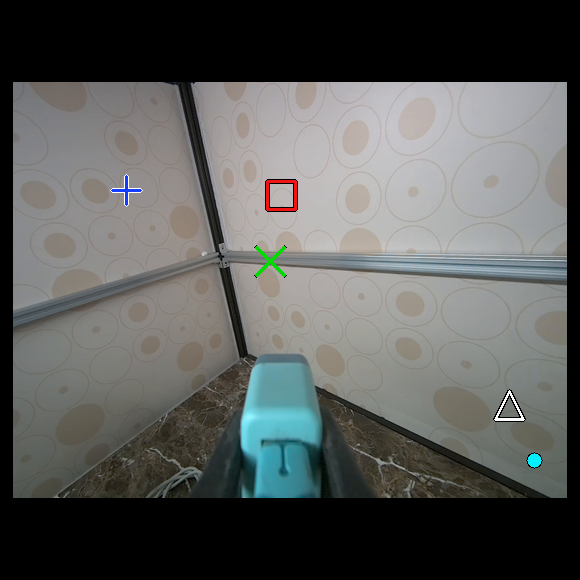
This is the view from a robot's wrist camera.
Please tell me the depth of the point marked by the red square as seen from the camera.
roughly 0.652 m
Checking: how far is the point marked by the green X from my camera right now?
roughly 0.735 m
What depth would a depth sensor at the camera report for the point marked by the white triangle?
roughly 0.477 m
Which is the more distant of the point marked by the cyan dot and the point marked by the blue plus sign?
the point marked by the blue plus sign
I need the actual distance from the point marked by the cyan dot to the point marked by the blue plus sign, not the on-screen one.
roughly 1.135 m
